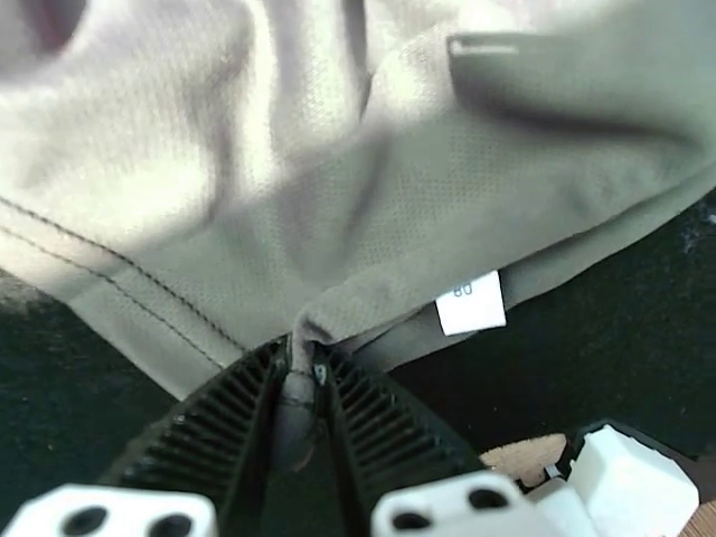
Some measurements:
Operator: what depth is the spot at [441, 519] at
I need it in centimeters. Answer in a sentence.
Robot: Looking through the camera, the spot at [441, 519] is about 7.2 centimetres away.
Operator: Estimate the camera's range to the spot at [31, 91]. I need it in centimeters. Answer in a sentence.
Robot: The distance between the camera and the spot at [31, 91] comes out to 10.2 centimetres.
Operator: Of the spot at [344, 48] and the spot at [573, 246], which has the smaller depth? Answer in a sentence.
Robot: Between the spot at [573, 246] and the spot at [344, 48], the nearer to the camera turns out to be the spot at [344, 48].
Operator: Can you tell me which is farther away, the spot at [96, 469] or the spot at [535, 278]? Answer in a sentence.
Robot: Between the spot at [96, 469] and the spot at [535, 278], the one lying at greater depth is the spot at [96, 469].
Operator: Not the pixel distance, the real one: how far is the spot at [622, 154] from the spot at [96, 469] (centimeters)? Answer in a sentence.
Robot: A straight line from the spot at [622, 154] to the spot at [96, 469] would be 17.8 centimetres long.
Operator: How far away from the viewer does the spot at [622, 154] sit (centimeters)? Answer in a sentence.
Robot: In camera coordinates, the spot at [622, 154] has a depth of 12.0 centimetres.
